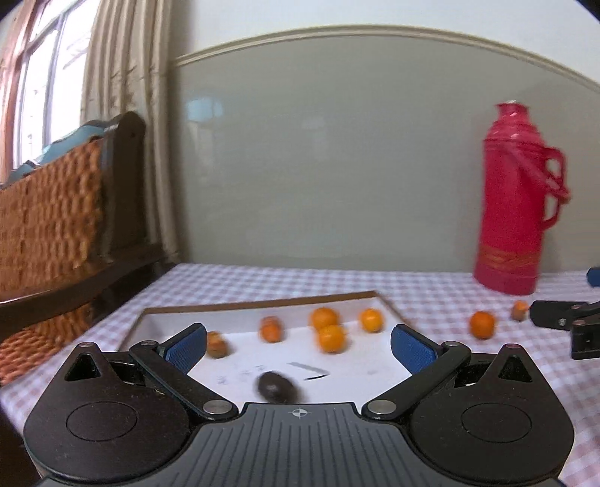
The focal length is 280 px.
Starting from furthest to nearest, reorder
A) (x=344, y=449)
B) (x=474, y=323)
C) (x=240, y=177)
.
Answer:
(x=240, y=177) > (x=474, y=323) > (x=344, y=449)

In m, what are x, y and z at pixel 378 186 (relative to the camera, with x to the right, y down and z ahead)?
(0.166, -0.152, 0.566)

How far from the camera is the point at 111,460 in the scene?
35 millimetres

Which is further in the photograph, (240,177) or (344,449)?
(240,177)

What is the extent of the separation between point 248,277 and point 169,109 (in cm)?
49.1

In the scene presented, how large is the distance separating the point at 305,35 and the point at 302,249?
509mm

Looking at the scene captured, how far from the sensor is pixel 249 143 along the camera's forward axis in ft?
1.949

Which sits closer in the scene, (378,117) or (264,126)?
(378,117)

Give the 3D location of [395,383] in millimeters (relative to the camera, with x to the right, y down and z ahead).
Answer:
(100, 132, 264)

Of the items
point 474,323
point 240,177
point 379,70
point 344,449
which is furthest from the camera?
point 240,177

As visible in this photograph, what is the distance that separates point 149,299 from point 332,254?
1.308ft

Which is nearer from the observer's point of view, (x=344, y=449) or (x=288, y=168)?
(x=344, y=449)

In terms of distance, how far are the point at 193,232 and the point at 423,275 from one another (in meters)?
0.561

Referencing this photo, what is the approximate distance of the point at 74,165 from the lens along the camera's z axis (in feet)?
1.657

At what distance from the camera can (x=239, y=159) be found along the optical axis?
610 mm

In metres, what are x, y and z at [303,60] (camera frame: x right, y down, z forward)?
(0.006, -0.442, 0.512)

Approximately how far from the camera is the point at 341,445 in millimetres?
49

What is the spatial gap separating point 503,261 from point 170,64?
0.911 m

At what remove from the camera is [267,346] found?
338 millimetres

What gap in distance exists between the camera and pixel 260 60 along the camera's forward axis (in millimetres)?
528

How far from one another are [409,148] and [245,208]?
1.290ft

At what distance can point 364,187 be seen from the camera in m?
0.573

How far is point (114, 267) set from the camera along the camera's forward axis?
46.3 centimetres
